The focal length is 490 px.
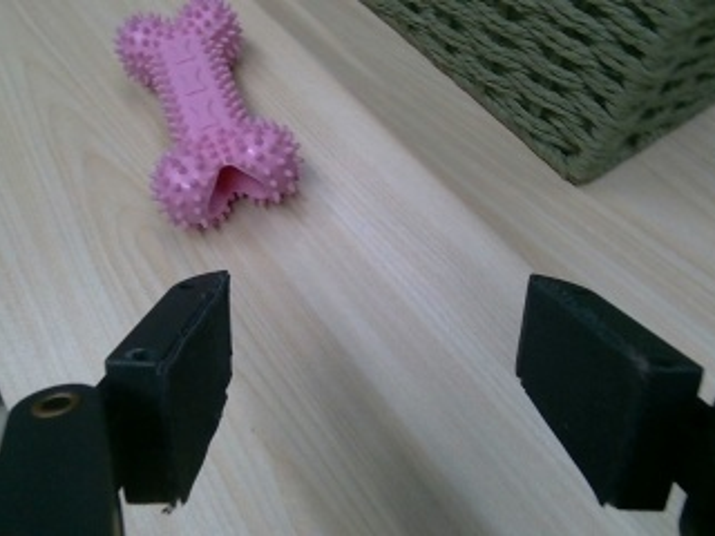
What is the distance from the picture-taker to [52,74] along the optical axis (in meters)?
0.238

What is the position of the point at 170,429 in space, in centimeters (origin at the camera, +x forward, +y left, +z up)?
(6.7, 2.6, -2.3)

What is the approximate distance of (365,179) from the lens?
204 mm

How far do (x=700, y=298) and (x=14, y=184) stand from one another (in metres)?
0.280

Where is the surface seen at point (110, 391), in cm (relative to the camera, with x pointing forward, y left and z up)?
(6.6, 3.5, -1.7)

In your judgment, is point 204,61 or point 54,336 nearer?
point 54,336

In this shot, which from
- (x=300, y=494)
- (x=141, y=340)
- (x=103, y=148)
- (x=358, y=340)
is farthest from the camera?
(x=103, y=148)

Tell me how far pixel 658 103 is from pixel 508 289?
8.4 centimetres

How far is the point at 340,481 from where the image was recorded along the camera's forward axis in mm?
151

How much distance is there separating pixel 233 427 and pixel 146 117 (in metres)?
0.152

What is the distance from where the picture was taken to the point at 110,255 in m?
0.189

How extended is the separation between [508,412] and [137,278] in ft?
0.469

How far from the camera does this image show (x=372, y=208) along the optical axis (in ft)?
0.648

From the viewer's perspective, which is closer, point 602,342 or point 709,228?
point 602,342

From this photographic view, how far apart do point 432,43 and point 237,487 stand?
7.98 inches

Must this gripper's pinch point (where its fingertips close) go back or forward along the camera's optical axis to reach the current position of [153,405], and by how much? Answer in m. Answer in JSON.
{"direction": "back", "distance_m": 0.047}

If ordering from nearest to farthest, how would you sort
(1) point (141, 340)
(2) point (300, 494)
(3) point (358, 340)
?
(1) point (141, 340) → (2) point (300, 494) → (3) point (358, 340)

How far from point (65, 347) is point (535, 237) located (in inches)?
7.11

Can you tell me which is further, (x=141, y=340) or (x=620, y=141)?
(x=620, y=141)

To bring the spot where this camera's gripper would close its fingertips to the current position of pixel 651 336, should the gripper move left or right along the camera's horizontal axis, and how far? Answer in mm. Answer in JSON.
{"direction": "right", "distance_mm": 43}

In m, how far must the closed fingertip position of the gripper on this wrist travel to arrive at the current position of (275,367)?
0.069

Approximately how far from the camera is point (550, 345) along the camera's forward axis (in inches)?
3.58

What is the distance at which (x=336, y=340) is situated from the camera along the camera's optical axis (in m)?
0.172

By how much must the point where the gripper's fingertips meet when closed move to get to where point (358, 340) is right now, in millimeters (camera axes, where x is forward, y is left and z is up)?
(59, 2, -19)

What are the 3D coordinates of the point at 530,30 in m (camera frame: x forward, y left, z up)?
(0.179, -0.062, 0.086)

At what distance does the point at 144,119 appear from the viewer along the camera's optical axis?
223 mm

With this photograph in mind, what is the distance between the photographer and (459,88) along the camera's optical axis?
22.8 centimetres
